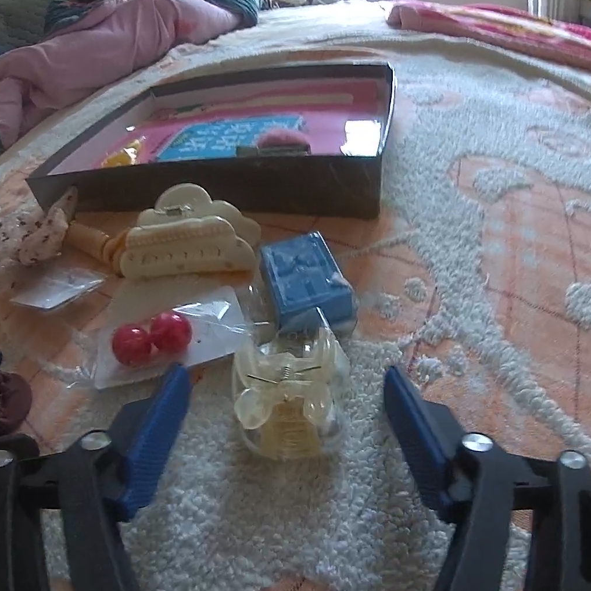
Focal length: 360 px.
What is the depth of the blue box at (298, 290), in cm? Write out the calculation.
True size ≈ 3.0 cm
Edge pixels: (269, 298), (345, 278)
Size in pixels = √((345 − 269)² + (298 − 278)²) = 79 px
Depth = focal length × true size / size in pixels = 360 × 3.0 / 79 = 13.7 cm
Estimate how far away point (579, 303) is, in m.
0.126
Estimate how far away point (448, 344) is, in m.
0.131
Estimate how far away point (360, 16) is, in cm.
87.2
